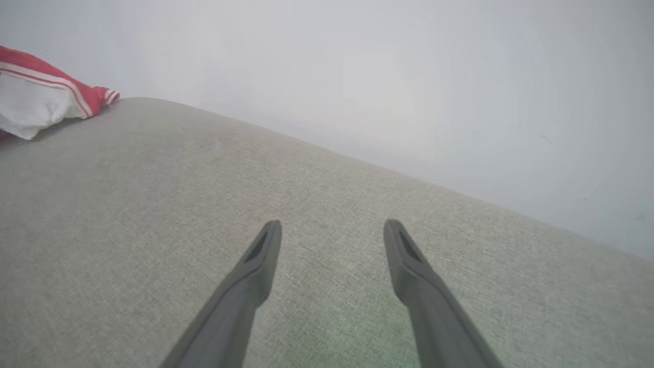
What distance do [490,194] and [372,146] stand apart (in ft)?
0.595

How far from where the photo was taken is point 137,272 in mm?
181

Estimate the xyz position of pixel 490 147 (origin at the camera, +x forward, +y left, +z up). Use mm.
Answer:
(322, -211, 45)

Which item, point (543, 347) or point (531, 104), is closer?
point (543, 347)

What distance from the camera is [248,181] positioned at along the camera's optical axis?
0.862 feet

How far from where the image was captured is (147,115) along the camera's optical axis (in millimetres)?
417

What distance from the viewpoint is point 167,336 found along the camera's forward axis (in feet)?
0.483

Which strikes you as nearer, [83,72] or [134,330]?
[134,330]

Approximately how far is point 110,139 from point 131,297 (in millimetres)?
290

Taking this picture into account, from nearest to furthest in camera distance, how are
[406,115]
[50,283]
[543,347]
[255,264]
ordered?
1. [255,264]
2. [543,347]
3. [50,283]
4. [406,115]

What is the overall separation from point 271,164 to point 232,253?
12.4 centimetres

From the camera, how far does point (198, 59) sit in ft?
1.702

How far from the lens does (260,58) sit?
432 millimetres

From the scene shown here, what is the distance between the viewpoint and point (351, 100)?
387mm

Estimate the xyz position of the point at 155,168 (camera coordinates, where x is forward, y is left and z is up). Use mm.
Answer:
(290, 198, 17)

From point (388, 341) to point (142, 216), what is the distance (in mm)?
225

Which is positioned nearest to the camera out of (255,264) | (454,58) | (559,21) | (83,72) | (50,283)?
(255,264)

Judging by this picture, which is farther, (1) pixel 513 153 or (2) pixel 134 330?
(1) pixel 513 153

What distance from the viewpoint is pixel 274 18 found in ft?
1.235

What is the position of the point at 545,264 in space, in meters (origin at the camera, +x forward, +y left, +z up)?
(0.189, -0.168, -0.062)

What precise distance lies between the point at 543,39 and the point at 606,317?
25.1cm

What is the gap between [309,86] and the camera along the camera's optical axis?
1.345 ft

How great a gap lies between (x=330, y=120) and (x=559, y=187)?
12.80 inches
